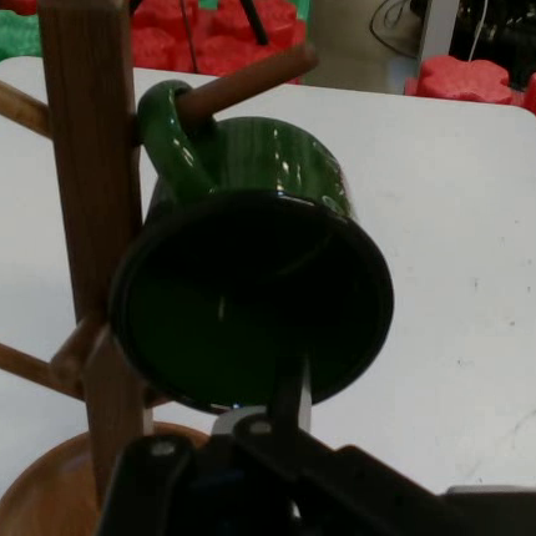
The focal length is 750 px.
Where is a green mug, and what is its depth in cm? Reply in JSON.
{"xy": [253, 268], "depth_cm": 30.3}
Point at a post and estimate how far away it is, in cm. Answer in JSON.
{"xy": [84, 21], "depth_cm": 21.2}
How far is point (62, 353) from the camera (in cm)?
21.7
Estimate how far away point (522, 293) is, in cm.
61.5
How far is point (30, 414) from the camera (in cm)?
48.1
